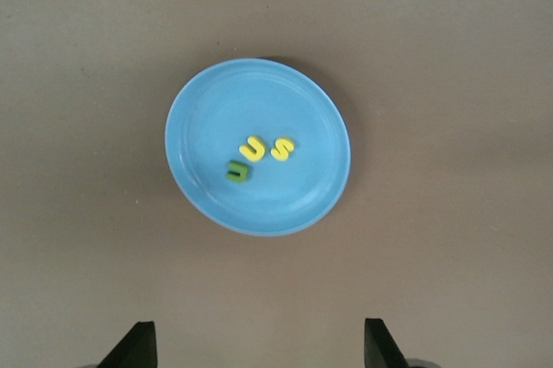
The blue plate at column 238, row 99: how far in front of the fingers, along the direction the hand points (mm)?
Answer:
213 mm
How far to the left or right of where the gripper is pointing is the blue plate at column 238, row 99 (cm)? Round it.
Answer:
Left: 4 cm
